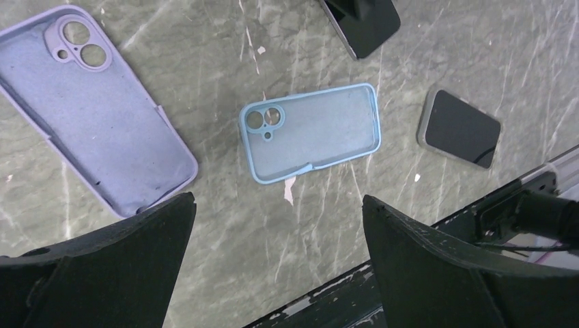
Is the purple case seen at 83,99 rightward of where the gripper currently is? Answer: No
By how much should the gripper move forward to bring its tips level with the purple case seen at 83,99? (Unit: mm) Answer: 93 mm
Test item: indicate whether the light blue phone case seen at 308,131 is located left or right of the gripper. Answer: Right
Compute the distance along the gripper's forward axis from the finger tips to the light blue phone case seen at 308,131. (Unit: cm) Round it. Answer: 13 cm
